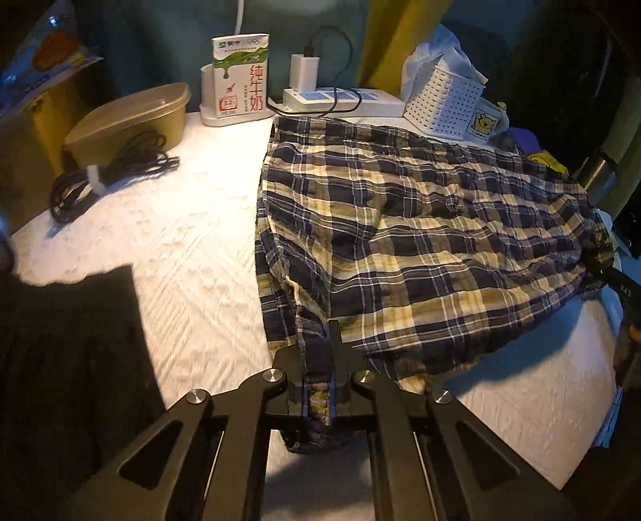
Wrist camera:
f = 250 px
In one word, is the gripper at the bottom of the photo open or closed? Closed
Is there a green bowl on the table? No, there isn't.
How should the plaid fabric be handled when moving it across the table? Grip it firmly by an edge and lift it gently so it doesn't snag or drag other items.
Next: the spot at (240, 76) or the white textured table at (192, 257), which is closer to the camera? white textured table
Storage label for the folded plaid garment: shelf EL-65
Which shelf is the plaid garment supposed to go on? Shelf EL-65
